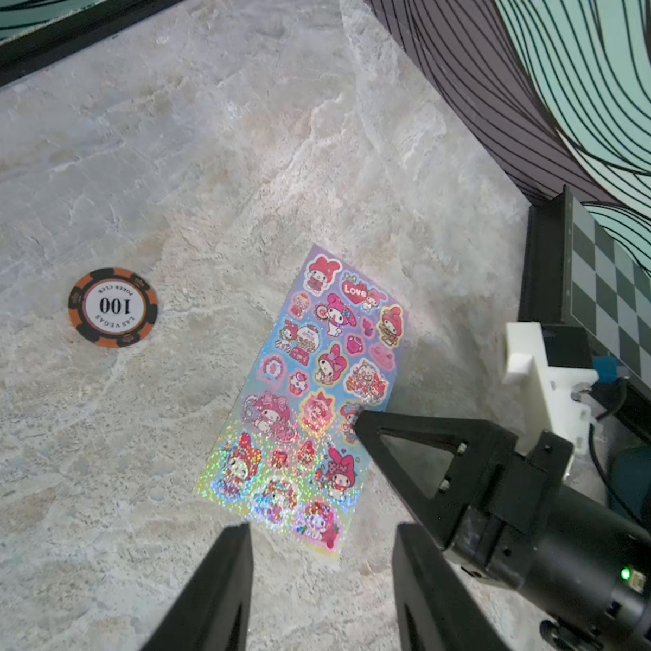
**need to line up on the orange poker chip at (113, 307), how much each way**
11.3 cm left / 1.0 cm up.

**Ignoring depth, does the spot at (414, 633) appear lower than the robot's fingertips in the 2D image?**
Yes.

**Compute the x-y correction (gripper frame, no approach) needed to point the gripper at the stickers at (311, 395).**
0.8 cm left / 5.3 cm down.

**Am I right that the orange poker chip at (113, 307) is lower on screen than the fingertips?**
No.

